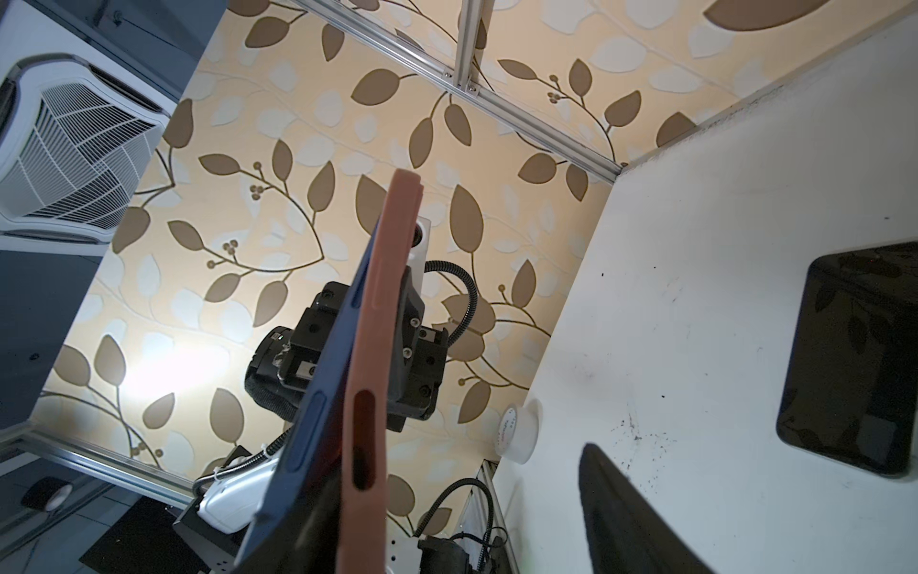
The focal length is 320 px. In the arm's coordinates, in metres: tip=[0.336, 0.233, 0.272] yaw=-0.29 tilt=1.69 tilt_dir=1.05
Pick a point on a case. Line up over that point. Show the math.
Case: pixel (377, 348)
Going straight down, the gripper lands: below the picture
Offset right in the picture ≈ 0.018 m
Offset up in the picture ≈ 0.001 m
Picture right, in the arm's axes = (cos(yaw), sin(yaw)) = (cos(-0.29), sin(-0.29)) = (0.958, -0.286)
Picture up, in the arm's axes = (-sin(yaw), cos(yaw)) = (0.286, 0.958)
Move = offset right · picture right + offset up · picture up = 0.018 · (0.958, -0.286) + 0.001 · (0.286, 0.958) = (0.018, -0.004) m
New position = tip + move = (0.336, 0.233) + (0.018, -0.004) = (0.354, 0.229) m
Distance to move = √(0.018² + (-0.004)²) = 0.018 m
Lined up before the move (within 0.02 m)? 0.018 < 0.02, so yes
